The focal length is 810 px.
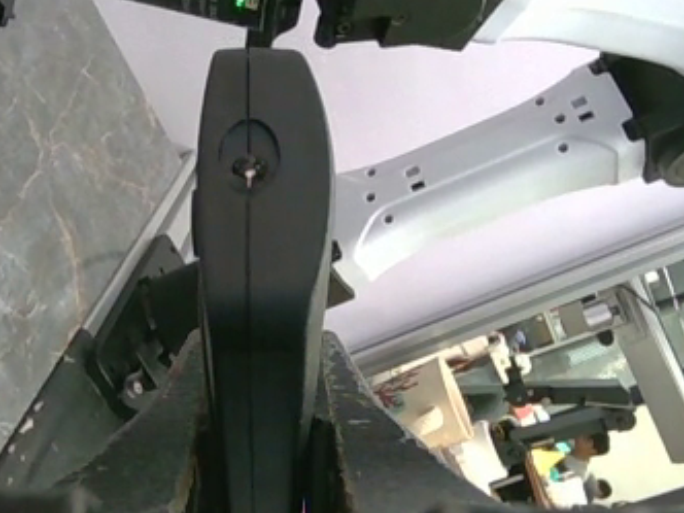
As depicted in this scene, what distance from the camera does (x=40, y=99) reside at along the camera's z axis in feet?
1.79

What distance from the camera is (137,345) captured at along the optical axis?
51.5 centimetres

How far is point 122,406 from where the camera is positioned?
47.9 centimetres

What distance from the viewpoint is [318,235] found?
0.08 m

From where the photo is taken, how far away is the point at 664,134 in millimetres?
461

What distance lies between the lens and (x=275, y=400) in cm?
8.7

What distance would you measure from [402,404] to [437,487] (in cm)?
77.6

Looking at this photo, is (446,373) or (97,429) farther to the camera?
(446,373)

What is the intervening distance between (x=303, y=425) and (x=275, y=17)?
0.22 meters

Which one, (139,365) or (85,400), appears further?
(139,365)

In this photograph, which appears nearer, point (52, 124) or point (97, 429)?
point (97, 429)

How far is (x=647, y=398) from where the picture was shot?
114.3 cm

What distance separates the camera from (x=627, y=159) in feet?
1.55

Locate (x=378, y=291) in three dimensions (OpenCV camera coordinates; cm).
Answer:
(3.8, 3.9, 90.0)

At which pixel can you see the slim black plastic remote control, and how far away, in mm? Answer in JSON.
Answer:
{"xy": [264, 221], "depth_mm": 80}

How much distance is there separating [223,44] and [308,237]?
731 mm

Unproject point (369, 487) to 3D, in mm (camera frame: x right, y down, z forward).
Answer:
(3, 22, 78)
